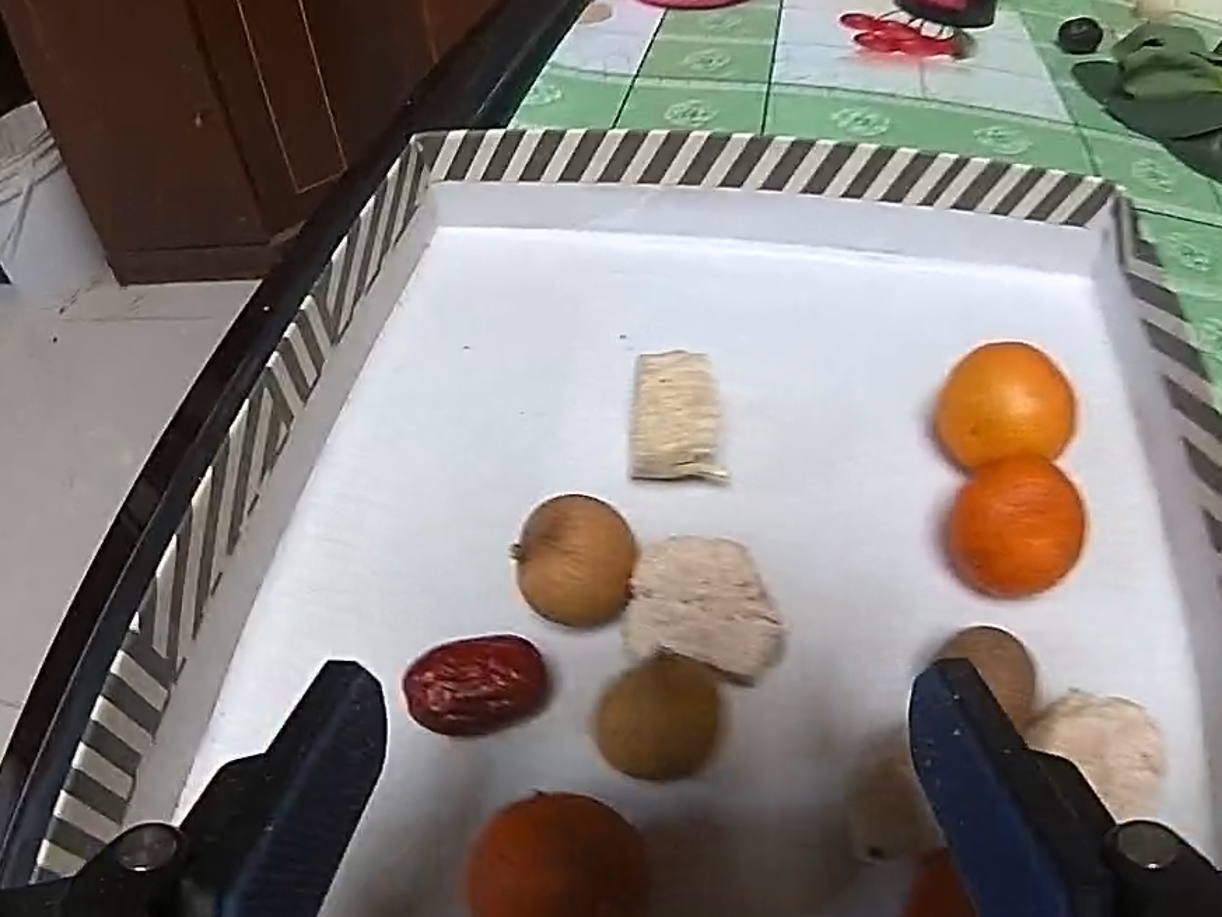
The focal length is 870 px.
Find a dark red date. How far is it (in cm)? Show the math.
Location: (473, 685)
Opposite edges: (463, 639), (489, 731)
Size in the image = sqrt((489 - 463)^2 + (731 - 639)^2) = 96 px
True size: about 1.9 cm
Depth = focal length * true size / size in the image = 870 * 1.9 / 96 = 17.2 cm
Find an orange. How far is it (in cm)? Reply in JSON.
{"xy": [1018, 514], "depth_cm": 16.6}
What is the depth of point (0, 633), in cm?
102.1
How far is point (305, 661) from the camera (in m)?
0.18
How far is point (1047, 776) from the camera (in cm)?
8.3
